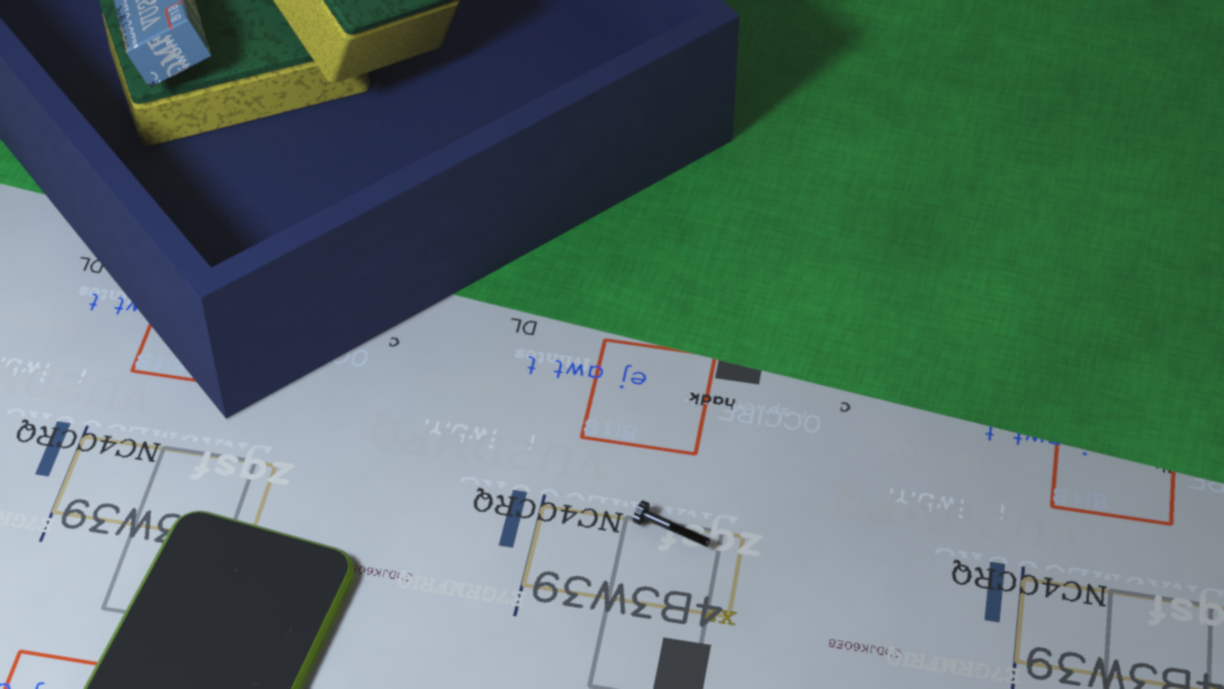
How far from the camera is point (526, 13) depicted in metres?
1.10

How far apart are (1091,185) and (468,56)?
0.28 metres

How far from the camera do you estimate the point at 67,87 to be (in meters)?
1.06

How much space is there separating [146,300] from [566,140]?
18.4 cm

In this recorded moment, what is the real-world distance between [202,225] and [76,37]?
0.445 feet

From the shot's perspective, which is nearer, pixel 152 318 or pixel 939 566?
pixel 939 566

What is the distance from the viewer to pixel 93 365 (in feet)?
3.18

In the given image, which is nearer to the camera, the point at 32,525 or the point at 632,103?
the point at 32,525

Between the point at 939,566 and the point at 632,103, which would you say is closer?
the point at 939,566

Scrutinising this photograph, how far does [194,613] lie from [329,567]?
5.3 cm

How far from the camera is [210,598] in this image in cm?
88.8

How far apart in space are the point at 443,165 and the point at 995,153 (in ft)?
0.85

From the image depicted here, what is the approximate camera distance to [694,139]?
3.377 feet

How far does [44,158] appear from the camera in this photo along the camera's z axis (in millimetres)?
996

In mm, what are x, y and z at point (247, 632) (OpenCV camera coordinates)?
(-136, 107, 878)

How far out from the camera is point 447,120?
105.3cm

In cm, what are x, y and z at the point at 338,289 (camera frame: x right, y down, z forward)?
(-10.9, -2.2, 94.1)

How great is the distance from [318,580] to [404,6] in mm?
258

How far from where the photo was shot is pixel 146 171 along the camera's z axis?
1032 millimetres

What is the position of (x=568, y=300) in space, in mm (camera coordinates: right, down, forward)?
(-18, -18, 990)

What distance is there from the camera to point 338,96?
1058 millimetres
